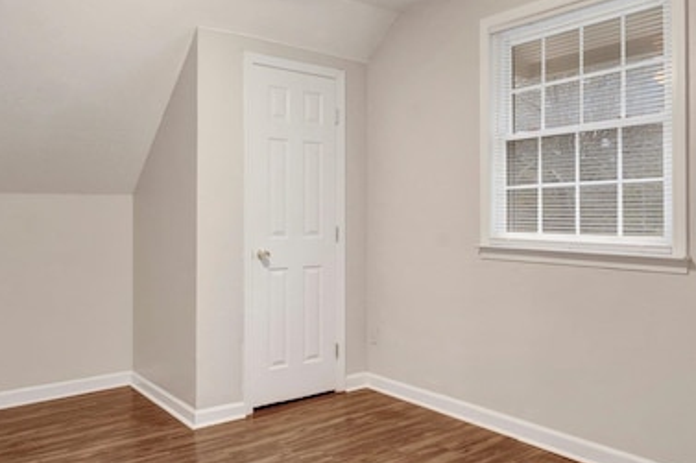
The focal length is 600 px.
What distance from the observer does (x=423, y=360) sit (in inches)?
153

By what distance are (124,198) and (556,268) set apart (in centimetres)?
308

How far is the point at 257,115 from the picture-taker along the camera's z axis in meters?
3.75

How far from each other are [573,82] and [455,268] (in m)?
1.27

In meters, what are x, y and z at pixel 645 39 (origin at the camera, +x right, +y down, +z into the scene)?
(1.40, -0.90, 2.74)

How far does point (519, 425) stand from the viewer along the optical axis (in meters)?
3.26

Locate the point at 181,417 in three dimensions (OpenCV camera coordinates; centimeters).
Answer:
(-99, 111, 371)

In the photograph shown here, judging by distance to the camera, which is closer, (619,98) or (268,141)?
(619,98)

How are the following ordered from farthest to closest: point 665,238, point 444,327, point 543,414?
point 444,327, point 543,414, point 665,238

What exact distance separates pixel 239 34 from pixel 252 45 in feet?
0.33

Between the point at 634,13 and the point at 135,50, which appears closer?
the point at 634,13

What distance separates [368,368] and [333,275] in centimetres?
73

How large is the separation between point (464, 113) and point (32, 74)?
2441mm

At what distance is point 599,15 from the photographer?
2.90 m

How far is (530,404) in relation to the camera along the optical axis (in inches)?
127

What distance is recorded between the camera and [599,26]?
2.92m

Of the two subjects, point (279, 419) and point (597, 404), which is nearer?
point (597, 404)

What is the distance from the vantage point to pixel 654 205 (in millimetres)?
2726

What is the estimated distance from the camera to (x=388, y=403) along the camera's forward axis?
13.0 ft

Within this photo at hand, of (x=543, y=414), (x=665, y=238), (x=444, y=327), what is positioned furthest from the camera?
(x=444, y=327)

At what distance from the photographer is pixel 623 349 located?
2799 millimetres

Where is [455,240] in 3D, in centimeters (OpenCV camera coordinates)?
(65, 5, 363)

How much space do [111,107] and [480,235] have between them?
7.81 feet
